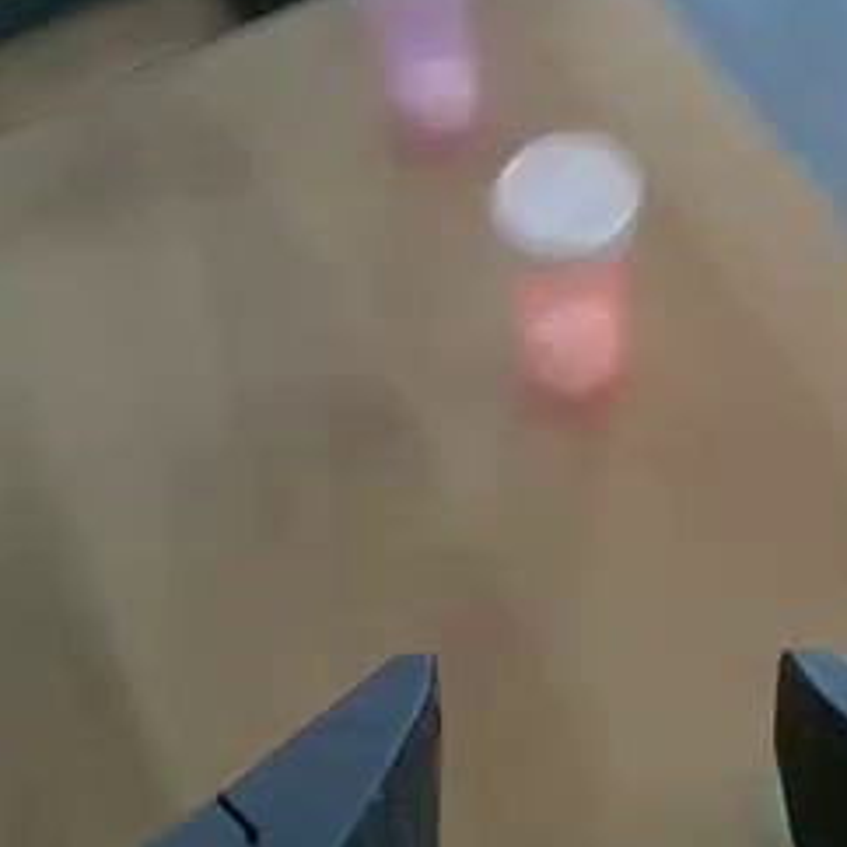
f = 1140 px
Prompt: For my lab report, what is the width of the white cap at pixel (572, 183)? Tell me briefly.
Response: The white cap at pixel (572, 183): about 1.1 inches.

